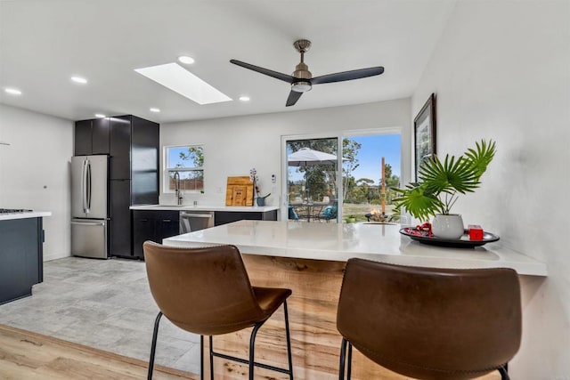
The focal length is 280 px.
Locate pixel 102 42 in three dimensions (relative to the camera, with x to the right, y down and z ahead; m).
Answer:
(-1.56, -1.26, 2.43)

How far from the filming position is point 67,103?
4105mm

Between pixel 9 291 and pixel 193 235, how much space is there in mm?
2998

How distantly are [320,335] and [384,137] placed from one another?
3.48 metres

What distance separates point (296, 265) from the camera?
150 cm

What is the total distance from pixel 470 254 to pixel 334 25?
195 cm

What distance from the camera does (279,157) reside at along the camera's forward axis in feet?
15.5

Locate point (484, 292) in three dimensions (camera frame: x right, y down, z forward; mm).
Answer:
(488, 251, 696)

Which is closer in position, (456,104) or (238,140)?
(456,104)

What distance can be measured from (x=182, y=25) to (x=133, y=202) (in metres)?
3.48

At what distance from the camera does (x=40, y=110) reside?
14.7 ft

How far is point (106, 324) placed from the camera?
249 centimetres

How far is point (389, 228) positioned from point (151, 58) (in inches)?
103

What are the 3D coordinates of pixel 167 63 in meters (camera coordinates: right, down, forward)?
(-1.17, -1.26, 2.84)

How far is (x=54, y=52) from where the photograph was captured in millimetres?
2588

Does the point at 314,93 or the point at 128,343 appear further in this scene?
the point at 314,93

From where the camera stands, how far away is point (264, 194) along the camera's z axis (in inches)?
188

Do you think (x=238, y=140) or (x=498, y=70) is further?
(x=238, y=140)

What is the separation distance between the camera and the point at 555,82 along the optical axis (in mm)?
895

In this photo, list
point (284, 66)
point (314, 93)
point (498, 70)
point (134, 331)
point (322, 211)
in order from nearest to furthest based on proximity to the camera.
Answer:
1. point (498, 70)
2. point (134, 331)
3. point (284, 66)
4. point (314, 93)
5. point (322, 211)

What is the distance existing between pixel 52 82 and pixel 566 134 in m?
4.44

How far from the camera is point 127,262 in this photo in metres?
4.70

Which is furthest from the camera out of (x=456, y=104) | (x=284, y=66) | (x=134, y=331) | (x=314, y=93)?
(x=314, y=93)
